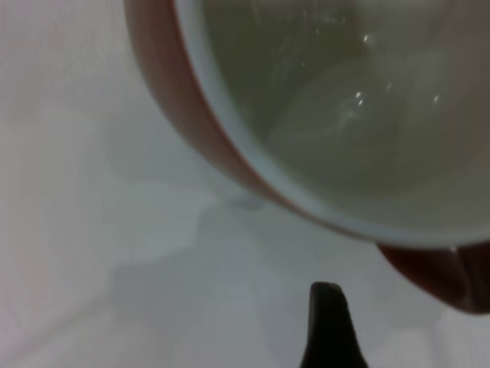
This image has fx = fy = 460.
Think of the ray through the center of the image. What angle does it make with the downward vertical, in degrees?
20

